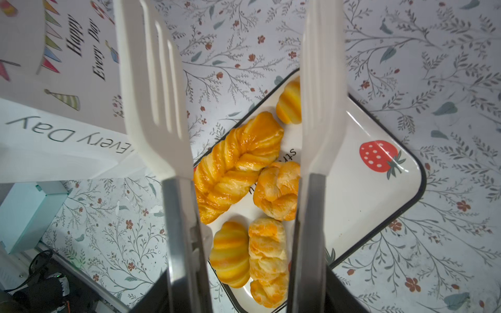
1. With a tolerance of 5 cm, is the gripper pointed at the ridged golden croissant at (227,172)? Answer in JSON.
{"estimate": false}
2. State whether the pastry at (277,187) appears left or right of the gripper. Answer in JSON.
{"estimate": "right"}
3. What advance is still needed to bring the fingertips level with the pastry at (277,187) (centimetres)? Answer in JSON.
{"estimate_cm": 15.4}
